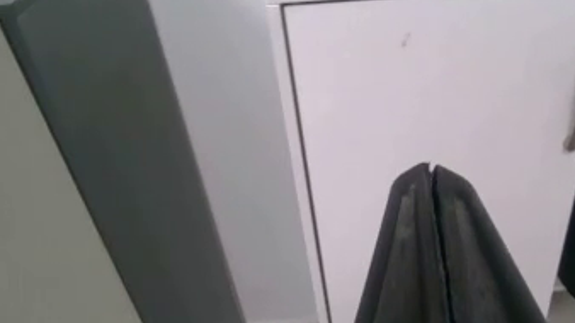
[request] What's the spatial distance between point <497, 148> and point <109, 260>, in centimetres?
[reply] Around 34.4 cm
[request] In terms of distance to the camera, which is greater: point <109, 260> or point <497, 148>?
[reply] Point <109, 260>
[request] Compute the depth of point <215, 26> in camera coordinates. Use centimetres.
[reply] Around 65.4 cm
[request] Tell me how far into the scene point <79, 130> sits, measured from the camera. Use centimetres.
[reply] Around 45.9 cm
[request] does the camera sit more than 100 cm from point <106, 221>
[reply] No
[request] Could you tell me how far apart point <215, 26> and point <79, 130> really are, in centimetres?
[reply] Around 24.5 cm
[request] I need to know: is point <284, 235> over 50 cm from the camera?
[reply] Yes
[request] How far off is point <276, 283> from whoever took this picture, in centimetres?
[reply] Around 88.3 cm
